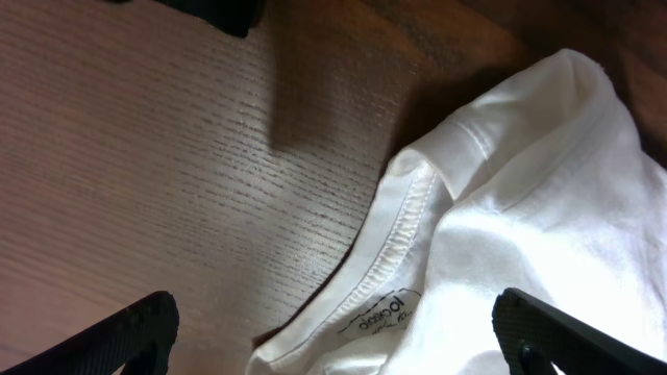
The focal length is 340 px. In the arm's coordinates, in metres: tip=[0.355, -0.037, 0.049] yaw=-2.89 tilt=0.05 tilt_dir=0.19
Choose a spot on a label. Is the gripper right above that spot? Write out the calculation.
Label: pixel (386, 317)
Spot straight below the gripper: (340, 205)
Offset right in the image ≈ 0.025 m
Offset up in the image ≈ -0.063 m
Image right, in the arm's axes = (cos(yaw), sin(yaw)) = (cos(-2.89), sin(-2.89)) = (-0.969, -0.249)
Image up, in the arm's axes = (-sin(yaw), cos(yaw)) = (0.249, -0.969)
Move = offset right * image right + offset up * image up = 0.025 * (-0.969, -0.249) + (-0.063) * (0.249, -0.969) = (-0.040, 0.055) m
Goal = tip + move = (0.355, -0.037) + (-0.040, 0.055) = (0.315, 0.018) m
Distance to move = sqrt((-0.040)^2 + 0.055^2) = 0.068 m
Lined up (within 0.02 m)? 0.068 >= 0.02, so no
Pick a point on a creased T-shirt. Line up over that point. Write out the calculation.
Creased T-shirt: pixel (519, 203)
Spot straight below the gripper: (340, 205)
Offset right in the image ≈ 0.059 m
Offset up in the image ≈ 0.020 m
Image right, in the arm's axes = (cos(yaw), sin(yaw)) = (cos(-2.89), sin(-2.89)) = (-0.969, -0.249)
Image up, in the arm's axes = (-sin(yaw), cos(yaw)) = (0.249, -0.969)
Move = offset right * image right + offset up * image up = 0.059 * (-0.969, -0.249) + 0.020 * (0.249, -0.969) = (-0.052, -0.034) m
Goal = tip + move = (0.355, -0.037) + (-0.052, -0.034) = (0.303, -0.071) m
Distance to move = sqrt((-0.052)^2 + (-0.034)^2) = 0.062 m
Lined up to begin with (within 0.02 m)? 0.062 >= 0.02, so no
